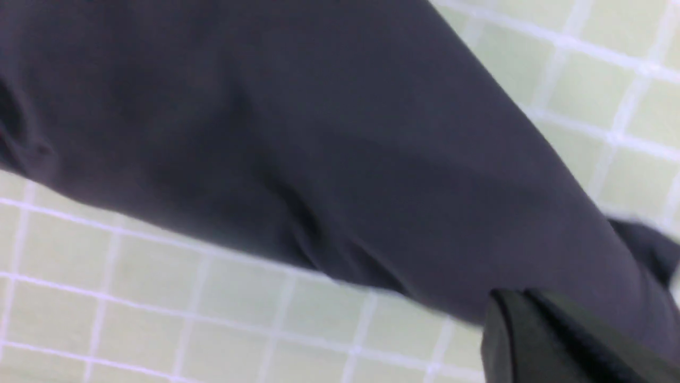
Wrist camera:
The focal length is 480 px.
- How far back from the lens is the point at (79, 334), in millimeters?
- 262 millimeters
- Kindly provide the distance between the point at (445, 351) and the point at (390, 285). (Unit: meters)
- 0.059 meters
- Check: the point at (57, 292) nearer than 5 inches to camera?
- No
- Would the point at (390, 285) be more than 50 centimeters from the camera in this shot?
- No
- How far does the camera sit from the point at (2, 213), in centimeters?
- 24.4 centimeters
